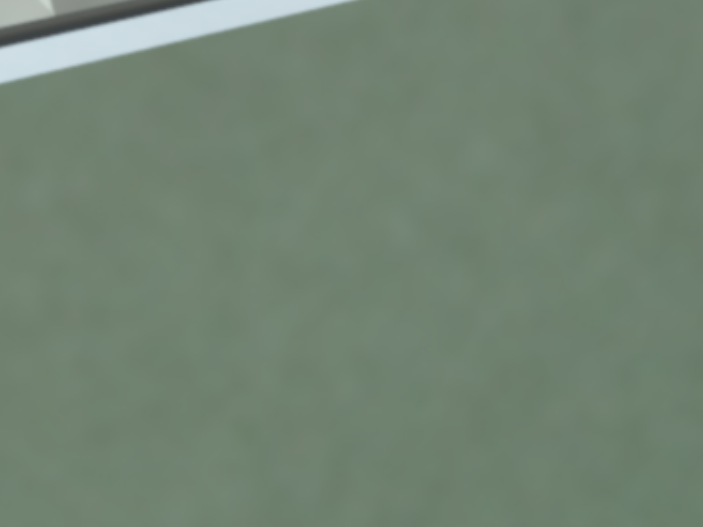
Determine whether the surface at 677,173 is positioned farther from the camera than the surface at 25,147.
yes

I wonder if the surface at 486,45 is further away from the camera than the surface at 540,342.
no

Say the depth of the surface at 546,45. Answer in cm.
58.3

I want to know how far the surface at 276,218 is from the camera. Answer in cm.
54.6

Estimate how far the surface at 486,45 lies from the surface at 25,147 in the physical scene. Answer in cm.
18.8

